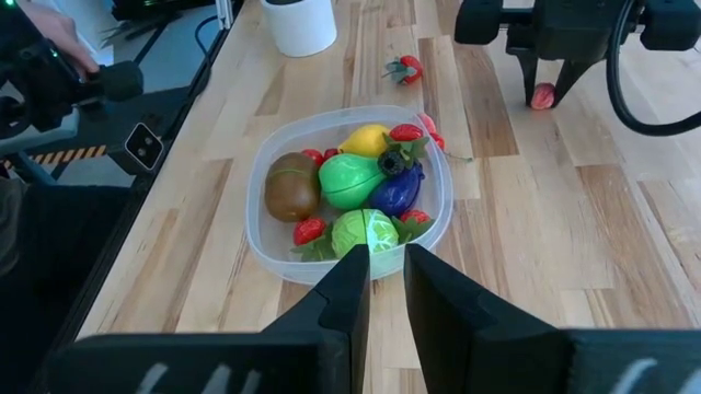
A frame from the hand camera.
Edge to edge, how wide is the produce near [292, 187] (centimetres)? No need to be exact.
5 centimetres
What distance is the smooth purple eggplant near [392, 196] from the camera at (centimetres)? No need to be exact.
28 centimetres
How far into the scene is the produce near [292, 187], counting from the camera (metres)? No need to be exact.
0.30 metres
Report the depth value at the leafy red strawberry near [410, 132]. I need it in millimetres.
306 millimetres
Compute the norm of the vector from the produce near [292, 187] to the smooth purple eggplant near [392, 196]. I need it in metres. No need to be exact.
0.09 metres
